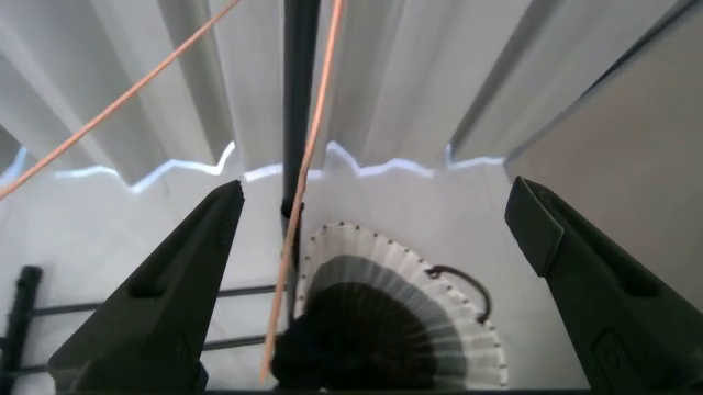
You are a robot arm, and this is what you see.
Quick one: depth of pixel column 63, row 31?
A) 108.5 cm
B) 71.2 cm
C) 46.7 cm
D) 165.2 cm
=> B
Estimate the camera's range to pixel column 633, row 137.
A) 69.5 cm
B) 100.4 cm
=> B
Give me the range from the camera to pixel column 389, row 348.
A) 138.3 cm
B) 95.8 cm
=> B
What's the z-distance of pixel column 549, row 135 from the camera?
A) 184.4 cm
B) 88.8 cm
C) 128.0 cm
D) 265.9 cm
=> C
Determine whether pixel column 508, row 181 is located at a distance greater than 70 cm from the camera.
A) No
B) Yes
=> B
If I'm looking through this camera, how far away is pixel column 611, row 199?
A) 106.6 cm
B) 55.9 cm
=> A
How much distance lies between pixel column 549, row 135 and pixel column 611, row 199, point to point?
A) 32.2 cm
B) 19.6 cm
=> A
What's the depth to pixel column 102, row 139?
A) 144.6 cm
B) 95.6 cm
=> B
